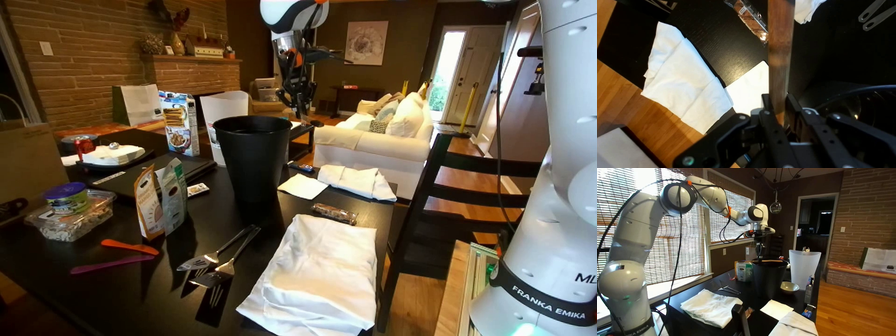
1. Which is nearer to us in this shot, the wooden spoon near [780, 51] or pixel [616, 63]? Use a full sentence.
Measured from the camera, the closer of the wooden spoon near [780, 51] and pixel [616, 63] is the wooden spoon near [780, 51].
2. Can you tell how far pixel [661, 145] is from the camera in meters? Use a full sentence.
The photo places pixel [661, 145] at a depth of 1.632 m.
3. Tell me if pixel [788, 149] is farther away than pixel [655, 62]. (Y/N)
N.
